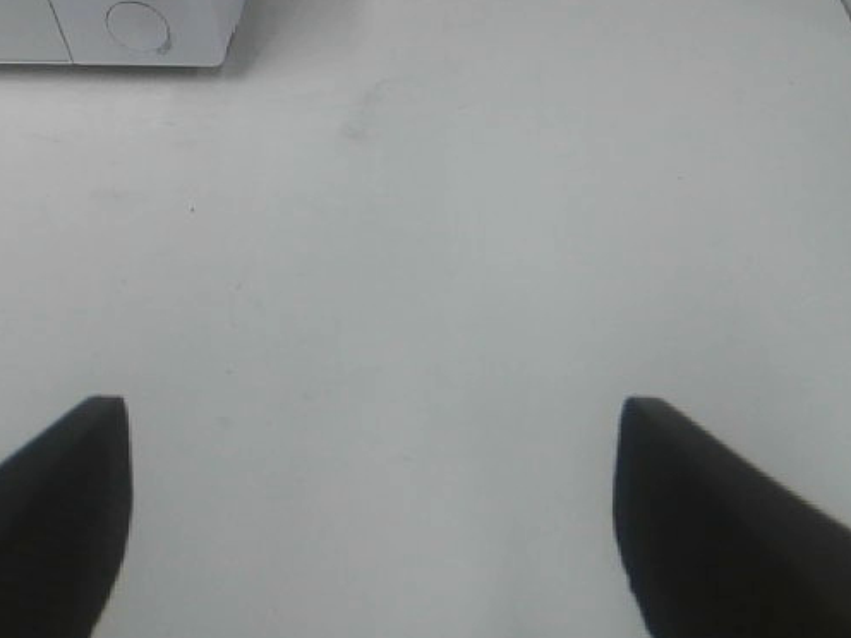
Estimate the round door button at 138,26's real width, not how big it looks in the image. Give it in centimeters. Round it. -> 3
what depth is the round door button at 138,26 at
Give it in centimeters. Round it. -> 50
